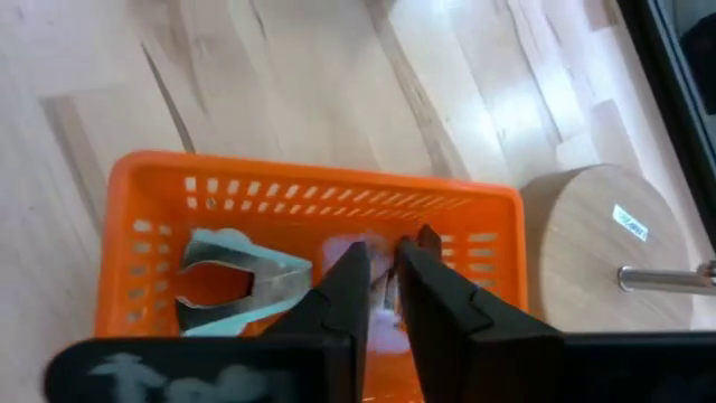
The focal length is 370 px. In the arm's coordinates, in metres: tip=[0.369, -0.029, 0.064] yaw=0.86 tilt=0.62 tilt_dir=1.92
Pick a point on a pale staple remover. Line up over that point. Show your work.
Pale staple remover: pixel (275, 288)
Going straight down, the gripper lands at: (326, 263)
Gap right in the image ≈ -0.027 m
Gap up in the image ≈ -0.010 m
Image right, in the arm's axes = (cos(yaw), sin(yaw)) = (cos(0.86), sin(0.86)) = (0.652, 0.758)
Image up, in the arm's axes = (-sin(yaw), cos(yaw)) = (-0.758, 0.652)
Move = gap right × image right + gap up × image up = -0.027 × (0.652, 0.758) + (-0.010) × (-0.758, 0.652) = (-0.010, -0.027) m
Target = tip + move = (0.369, -0.029) + (-0.010, -0.027) = (0.359, -0.056) m
Length of the move = √((-0.010)² + (-0.027)²) = 0.029 m
Lined up already (within 0.02 m)? 0.029 ≥ 0.02, so no
